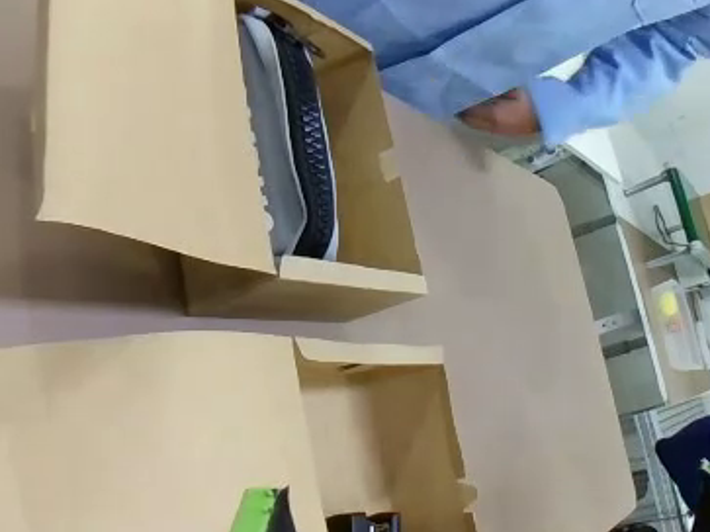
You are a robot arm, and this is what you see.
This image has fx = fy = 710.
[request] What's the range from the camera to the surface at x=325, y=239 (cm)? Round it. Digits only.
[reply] 50
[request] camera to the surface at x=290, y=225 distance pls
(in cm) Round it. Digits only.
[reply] 47
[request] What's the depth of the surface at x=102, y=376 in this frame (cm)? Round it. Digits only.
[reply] 32
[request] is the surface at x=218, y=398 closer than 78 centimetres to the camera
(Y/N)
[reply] Y
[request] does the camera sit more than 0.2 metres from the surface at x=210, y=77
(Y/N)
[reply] Y
